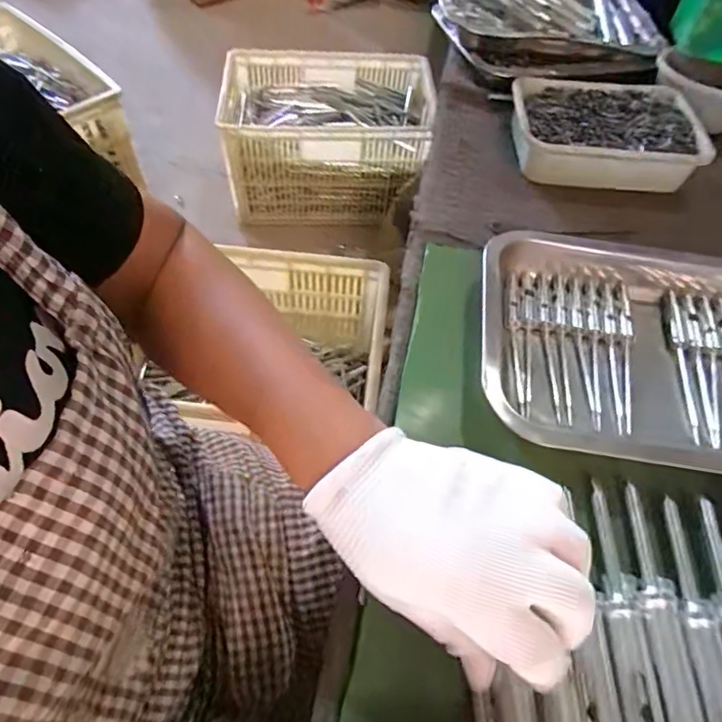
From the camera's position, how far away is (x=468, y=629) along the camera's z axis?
22.2 centimetres

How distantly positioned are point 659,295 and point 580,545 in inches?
10.56

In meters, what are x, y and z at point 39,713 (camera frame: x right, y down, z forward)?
(-0.112, 0.123, 0.185)

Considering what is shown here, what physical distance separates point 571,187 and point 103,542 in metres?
0.50

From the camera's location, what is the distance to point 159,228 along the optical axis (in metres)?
0.33

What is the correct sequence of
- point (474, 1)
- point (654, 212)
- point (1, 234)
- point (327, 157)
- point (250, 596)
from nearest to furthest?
point (1, 234) < point (250, 596) < point (654, 212) < point (474, 1) < point (327, 157)

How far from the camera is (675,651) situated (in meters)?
0.26

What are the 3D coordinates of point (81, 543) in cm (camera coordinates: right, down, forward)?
(-10.7, 7.0, 20.4)

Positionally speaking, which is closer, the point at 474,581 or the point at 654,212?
the point at 474,581

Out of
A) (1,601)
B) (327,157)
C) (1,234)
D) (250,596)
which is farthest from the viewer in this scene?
(327,157)

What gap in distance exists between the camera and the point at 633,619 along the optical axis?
0.26 metres

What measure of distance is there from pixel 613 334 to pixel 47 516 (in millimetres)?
375

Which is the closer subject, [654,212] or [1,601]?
[1,601]

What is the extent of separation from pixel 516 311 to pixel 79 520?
31.5 cm

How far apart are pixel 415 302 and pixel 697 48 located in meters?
0.45

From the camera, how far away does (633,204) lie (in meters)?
0.52

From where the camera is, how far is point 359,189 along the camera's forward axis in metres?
1.20

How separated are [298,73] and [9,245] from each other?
3.829ft

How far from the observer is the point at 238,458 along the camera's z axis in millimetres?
476

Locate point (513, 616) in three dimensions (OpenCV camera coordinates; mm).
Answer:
(62, 103, 214)

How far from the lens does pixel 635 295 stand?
1.387 ft

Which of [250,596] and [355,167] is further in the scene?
[355,167]

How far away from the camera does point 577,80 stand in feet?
1.82
